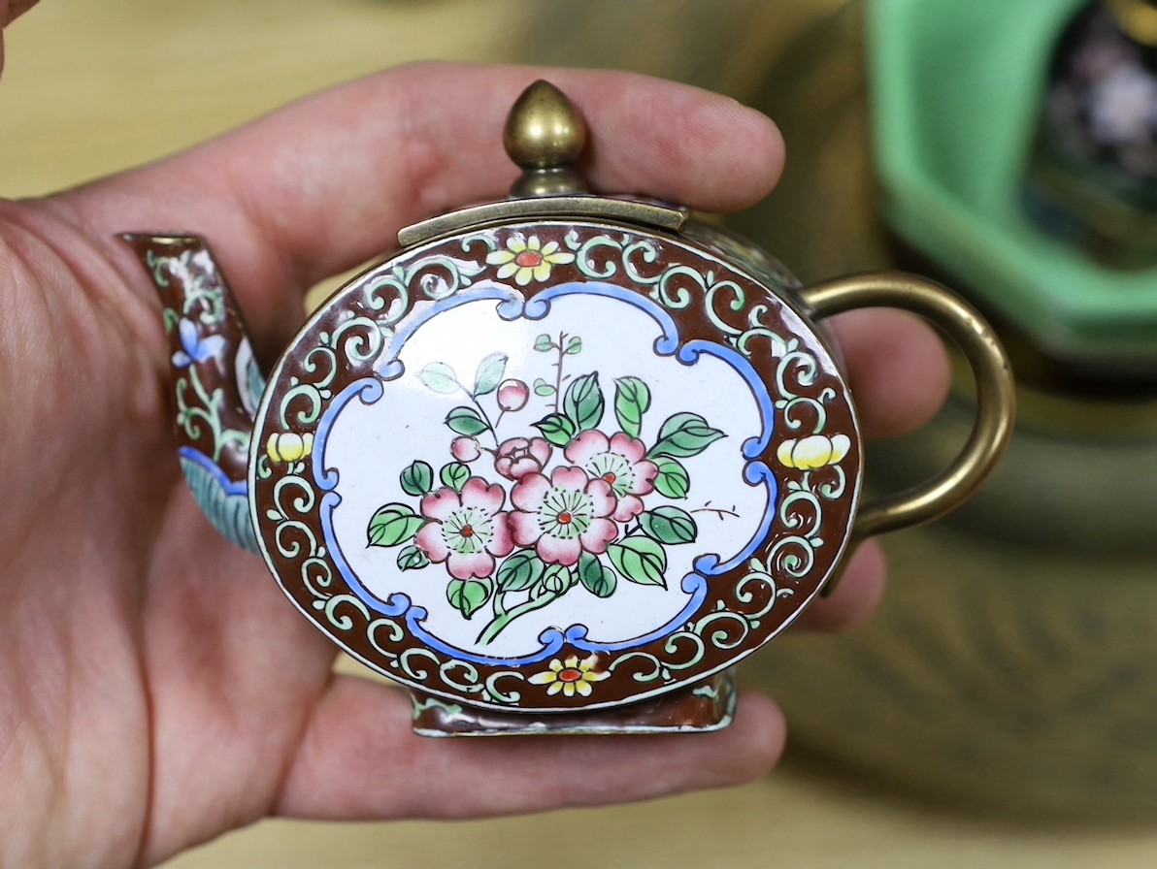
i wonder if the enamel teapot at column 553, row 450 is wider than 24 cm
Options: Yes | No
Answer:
No
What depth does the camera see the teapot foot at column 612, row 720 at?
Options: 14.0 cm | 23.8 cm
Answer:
23.8 cm
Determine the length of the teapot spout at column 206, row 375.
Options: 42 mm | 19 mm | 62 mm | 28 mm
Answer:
42 mm
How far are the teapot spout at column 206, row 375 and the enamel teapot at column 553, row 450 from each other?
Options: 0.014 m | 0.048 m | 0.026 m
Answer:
0.048 m
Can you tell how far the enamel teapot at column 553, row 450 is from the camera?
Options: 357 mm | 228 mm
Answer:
228 mm
